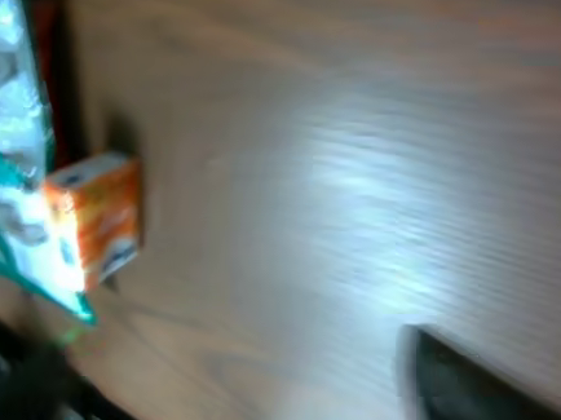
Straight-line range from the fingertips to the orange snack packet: 16.7 cm.
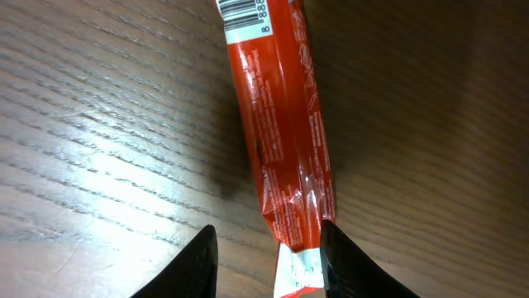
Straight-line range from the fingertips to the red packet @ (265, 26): 7.4 cm.
